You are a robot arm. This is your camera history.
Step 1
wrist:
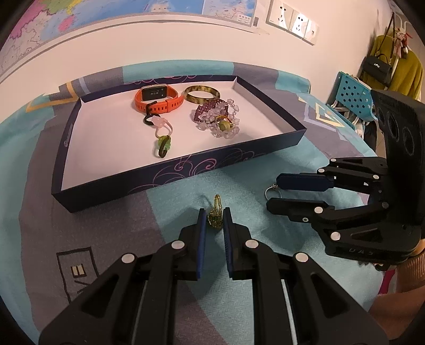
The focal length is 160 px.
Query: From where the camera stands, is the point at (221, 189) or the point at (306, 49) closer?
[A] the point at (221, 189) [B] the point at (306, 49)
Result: [A] the point at (221, 189)
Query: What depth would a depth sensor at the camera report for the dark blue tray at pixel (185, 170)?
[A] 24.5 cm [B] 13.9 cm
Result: [B] 13.9 cm
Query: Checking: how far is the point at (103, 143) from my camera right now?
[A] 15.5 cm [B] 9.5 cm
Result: [A] 15.5 cm
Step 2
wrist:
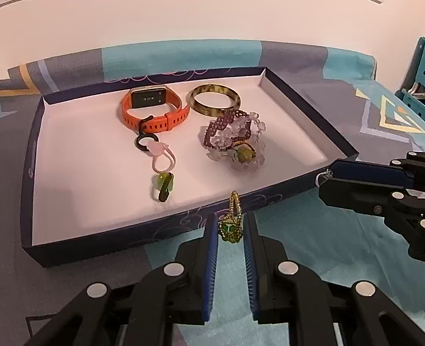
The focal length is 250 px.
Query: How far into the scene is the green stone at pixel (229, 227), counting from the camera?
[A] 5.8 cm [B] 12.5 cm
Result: [B] 12.5 cm
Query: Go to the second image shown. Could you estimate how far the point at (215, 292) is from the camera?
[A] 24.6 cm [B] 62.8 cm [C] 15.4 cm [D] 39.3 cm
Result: [C] 15.4 cm
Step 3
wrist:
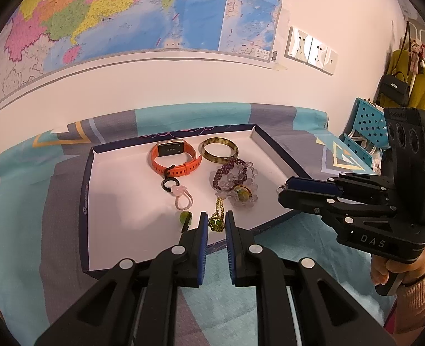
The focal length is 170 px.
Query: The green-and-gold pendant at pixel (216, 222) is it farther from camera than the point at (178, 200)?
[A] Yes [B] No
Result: [B] No
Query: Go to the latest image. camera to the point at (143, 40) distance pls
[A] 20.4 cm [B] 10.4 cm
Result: [A] 20.4 cm
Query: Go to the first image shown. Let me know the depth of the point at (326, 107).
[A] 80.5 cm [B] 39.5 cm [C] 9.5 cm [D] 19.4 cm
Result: [B] 39.5 cm
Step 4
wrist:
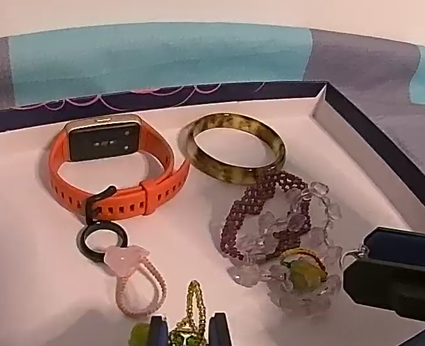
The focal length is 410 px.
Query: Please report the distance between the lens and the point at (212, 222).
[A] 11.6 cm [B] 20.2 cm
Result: [B] 20.2 cm
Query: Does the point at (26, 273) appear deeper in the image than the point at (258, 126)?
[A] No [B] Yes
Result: [A] No
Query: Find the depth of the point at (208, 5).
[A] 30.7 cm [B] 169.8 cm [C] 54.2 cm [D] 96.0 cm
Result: [A] 30.7 cm
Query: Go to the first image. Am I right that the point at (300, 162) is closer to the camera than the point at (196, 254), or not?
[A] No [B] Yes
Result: [A] No
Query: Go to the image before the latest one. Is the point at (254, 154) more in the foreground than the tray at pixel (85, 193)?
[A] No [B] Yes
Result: [A] No
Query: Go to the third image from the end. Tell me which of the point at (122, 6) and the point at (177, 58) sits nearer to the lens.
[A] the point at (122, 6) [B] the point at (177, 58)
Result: [A] the point at (122, 6)
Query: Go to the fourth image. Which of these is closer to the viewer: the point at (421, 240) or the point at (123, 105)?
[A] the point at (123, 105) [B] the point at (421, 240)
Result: [B] the point at (421, 240)
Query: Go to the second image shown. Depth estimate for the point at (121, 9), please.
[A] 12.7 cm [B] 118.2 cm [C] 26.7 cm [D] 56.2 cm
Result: [C] 26.7 cm
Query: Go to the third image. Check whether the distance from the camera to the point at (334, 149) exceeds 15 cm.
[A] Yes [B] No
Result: [A] Yes
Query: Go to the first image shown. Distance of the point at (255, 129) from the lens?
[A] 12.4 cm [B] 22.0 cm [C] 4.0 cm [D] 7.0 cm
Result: [B] 22.0 cm
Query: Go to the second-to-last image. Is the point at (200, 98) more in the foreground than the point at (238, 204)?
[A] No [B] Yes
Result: [A] No
